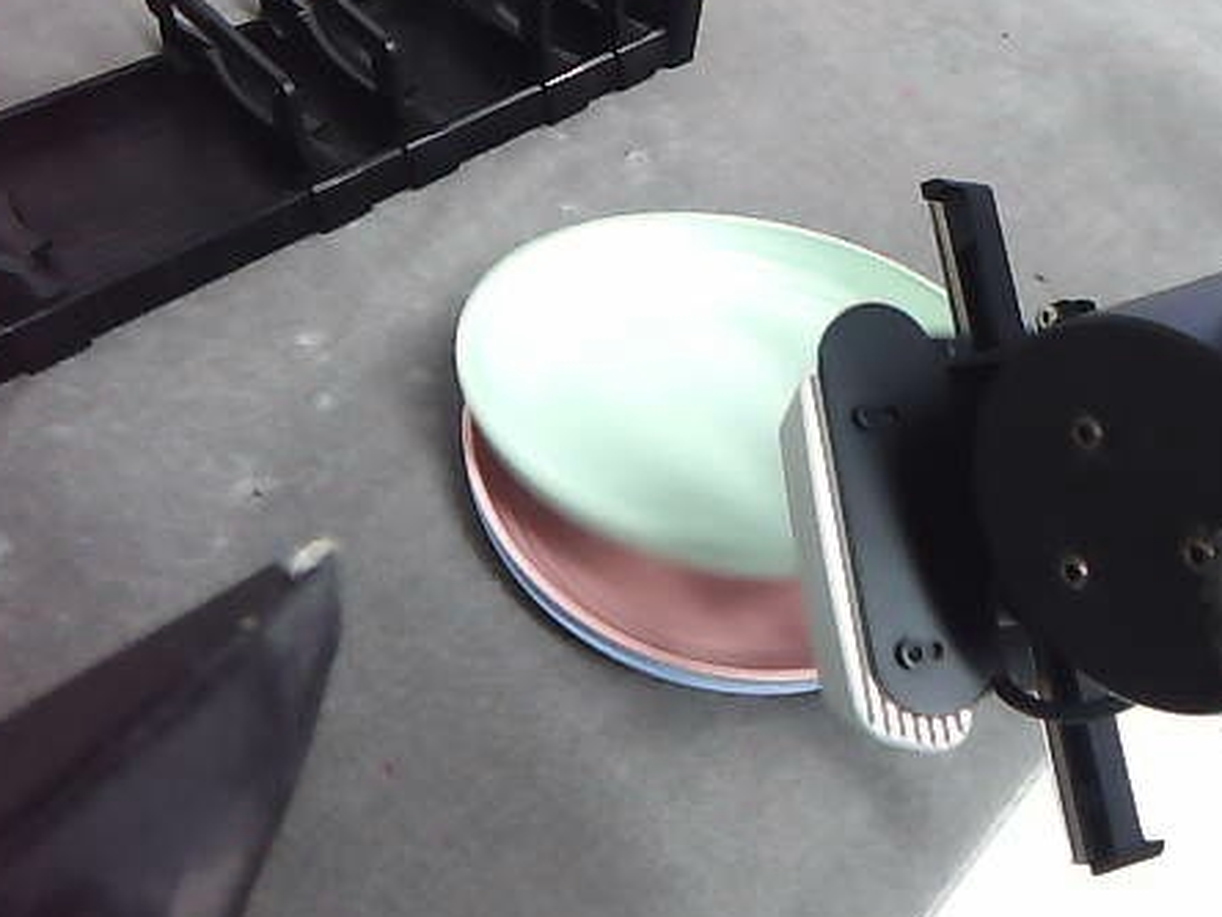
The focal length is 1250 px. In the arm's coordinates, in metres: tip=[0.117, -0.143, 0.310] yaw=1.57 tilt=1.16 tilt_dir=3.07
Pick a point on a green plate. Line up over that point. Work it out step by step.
Green plate: pixel (661, 370)
Going straight down, the gripper lands: below the picture
Offset right in the picture ≈ -0.005 m
Offset up in the picture ≈ 0.252 m
Picture right, in the arm's axes = (cos(yaw), sin(yaw)) = (cos(1.57), sin(1.57)) = (0.001, 1.000)
Picture up, in the arm's axes = (-sin(yaw), cos(yaw)) = (-1.000, 0.001)
Move = offset right * picture right + offset up * picture up = -0.005 * (0.001, 1.000) + 0.252 * (-1.000, 0.001) = (-0.252, -0.005) m
Goal = tip + move = (0.117, -0.143) + (-0.252, -0.005) = (-0.135, -0.148) m
Distance to move = sqrt((-0.252)^2 + (-0.005)^2) = 0.252 m
Lined up before the move (within 0.02 m)? 0.252 >= 0.02, so no
